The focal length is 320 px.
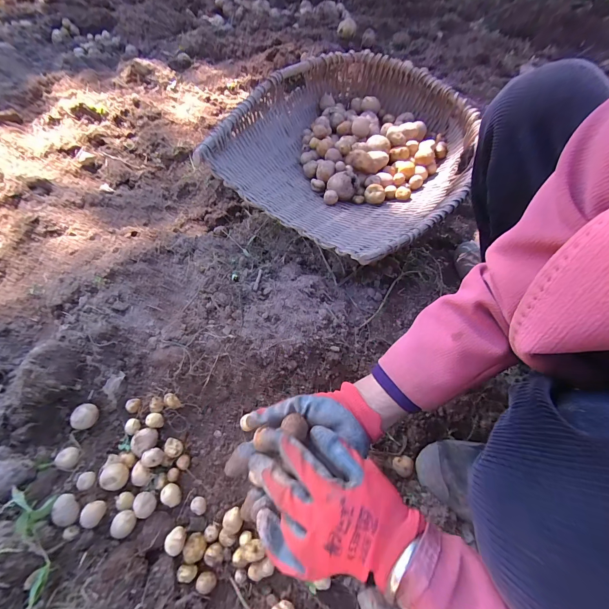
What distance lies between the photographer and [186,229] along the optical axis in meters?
0.695

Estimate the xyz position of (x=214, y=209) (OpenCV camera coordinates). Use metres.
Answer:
(-0.208, -0.221, 0.717)

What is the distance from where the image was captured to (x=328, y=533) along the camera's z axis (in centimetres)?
25.9

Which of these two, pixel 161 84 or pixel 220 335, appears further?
pixel 161 84

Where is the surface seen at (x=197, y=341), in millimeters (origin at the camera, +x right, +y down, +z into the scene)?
(-168, 56, 496)

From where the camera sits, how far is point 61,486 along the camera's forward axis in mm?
408

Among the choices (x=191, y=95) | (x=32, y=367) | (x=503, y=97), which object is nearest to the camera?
(x=503, y=97)

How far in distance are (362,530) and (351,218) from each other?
488 mm

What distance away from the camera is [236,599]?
1.251 ft

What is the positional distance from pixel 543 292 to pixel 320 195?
0.548 metres

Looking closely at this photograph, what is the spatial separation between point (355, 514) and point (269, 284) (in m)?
0.335

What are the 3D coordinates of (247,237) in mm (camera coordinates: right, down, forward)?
(-120, -143, 657)

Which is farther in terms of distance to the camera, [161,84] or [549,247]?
[161,84]

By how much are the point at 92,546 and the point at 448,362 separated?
1.494 feet

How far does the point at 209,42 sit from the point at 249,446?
141.7 cm

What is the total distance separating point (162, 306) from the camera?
0.545 m

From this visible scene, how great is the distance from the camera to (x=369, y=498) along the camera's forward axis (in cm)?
27.1

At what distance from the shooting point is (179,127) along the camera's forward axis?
0.885m

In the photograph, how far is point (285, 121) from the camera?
71.1 centimetres

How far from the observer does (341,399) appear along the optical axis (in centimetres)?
35.1

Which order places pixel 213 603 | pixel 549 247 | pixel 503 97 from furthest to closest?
pixel 213 603
pixel 503 97
pixel 549 247

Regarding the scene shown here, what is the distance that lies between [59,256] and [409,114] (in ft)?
2.834
